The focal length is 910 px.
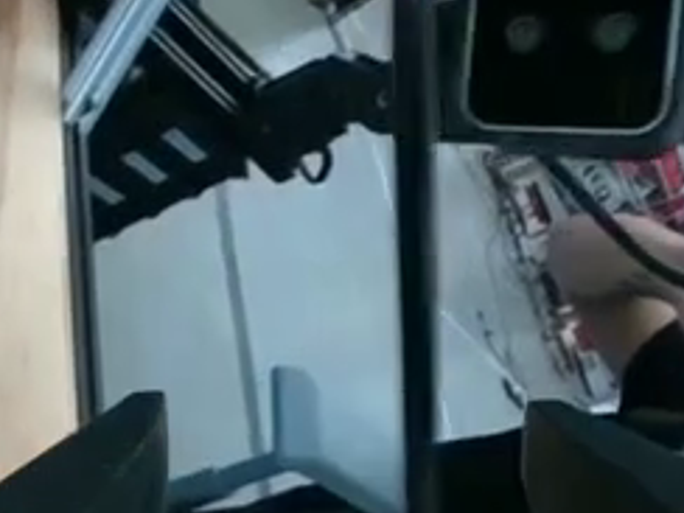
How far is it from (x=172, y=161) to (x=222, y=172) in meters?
0.045

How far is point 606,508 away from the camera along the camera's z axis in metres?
0.088

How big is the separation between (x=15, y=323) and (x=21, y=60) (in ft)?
0.552

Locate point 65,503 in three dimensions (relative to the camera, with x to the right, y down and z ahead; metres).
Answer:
(-0.023, 0.021, 0.074)

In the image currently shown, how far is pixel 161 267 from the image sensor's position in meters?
2.212

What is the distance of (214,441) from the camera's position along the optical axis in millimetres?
2131

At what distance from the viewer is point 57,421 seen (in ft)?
1.324

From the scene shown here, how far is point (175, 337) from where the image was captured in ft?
7.060

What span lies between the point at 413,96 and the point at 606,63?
85 millimetres

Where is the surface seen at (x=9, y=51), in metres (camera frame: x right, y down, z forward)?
(-0.184, -0.113, 0.488)

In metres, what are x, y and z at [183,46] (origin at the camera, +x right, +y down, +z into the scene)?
(-0.120, -0.157, 0.674)

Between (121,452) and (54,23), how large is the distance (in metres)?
0.508

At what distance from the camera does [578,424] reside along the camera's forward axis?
9.8 cm

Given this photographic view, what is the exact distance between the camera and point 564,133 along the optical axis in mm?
192

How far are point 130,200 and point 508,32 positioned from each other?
0.586 metres

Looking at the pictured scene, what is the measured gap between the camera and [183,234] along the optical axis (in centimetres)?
238.7

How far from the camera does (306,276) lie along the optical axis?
10.104ft

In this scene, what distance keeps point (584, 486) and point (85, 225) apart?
0.431m
